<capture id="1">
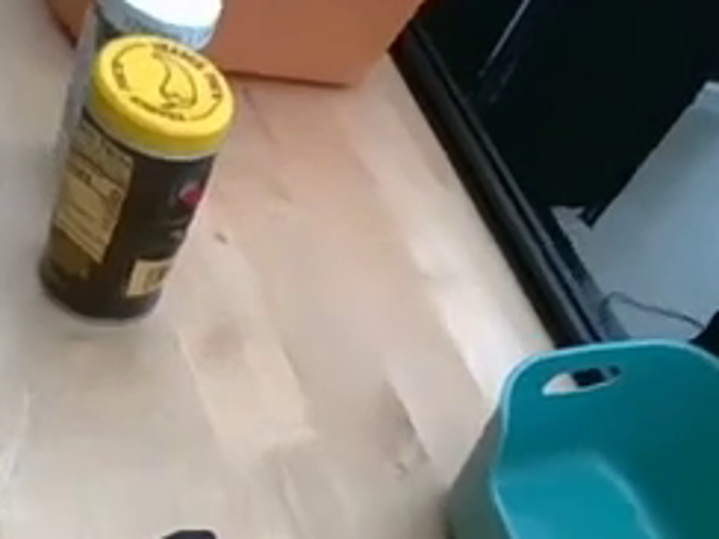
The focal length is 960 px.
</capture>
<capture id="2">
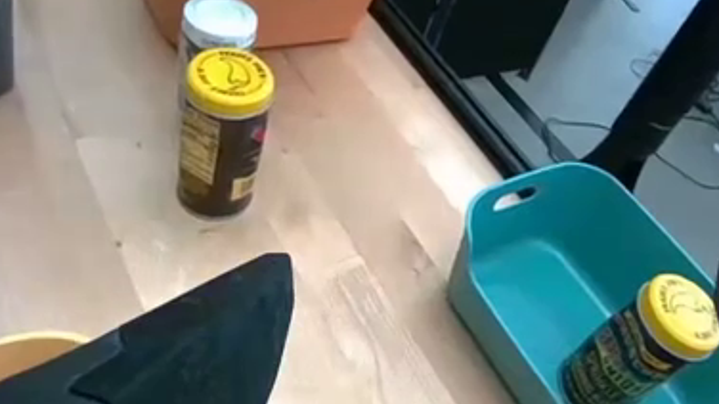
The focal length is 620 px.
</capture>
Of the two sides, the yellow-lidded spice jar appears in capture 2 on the left.
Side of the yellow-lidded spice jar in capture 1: left.
